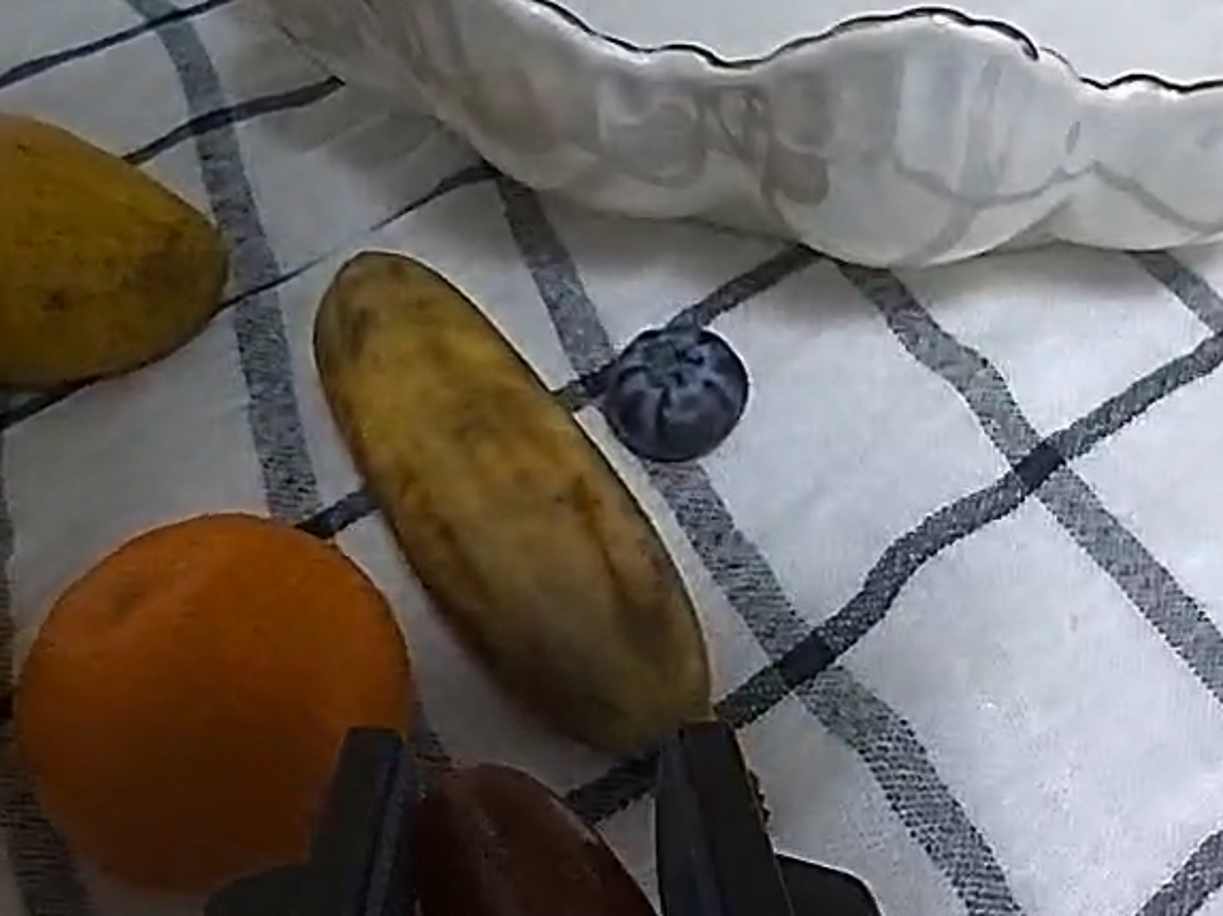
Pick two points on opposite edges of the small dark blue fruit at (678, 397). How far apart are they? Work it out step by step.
True span ≈ 2.0 cm
Edge pixels: (627, 346), (720, 439)
Apparent span = √((720 - 627)² + (439 - 346)²) = 132 px
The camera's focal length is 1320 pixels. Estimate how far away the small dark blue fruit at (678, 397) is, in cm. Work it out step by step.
Depth = focal length × true span / apparent span = 1320 × 2.0 / 132 = 20.0 cm
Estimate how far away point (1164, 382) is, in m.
0.202
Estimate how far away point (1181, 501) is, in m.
0.185
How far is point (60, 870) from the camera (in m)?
0.159
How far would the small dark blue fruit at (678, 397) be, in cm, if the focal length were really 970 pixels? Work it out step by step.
Depth = focal length × true span / apparent span = 970 × 2.0 / 132 = 14.7 cm
